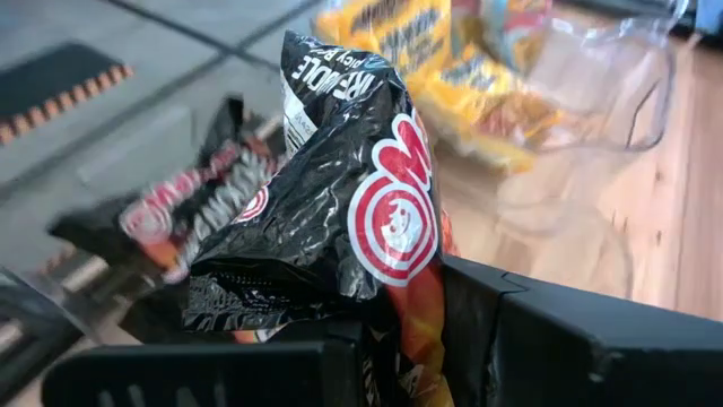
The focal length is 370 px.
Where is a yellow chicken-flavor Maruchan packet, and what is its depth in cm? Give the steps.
Position in the image: (493, 118)
Edge pixels: (435, 71), (529, 146)
Size in the image = √((529 - 435)² + (146 - 71)²) = 120 px
Actual size ≈ 9.9 cm
Distance from the camera = focal length × actual size / size in the image = 370 × 9.9 / 120 = 30.5 cm
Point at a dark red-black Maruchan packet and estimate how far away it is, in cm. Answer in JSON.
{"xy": [330, 253], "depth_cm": 7.4}
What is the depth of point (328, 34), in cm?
27.7
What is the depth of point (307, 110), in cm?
11.2
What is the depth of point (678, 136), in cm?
39.1
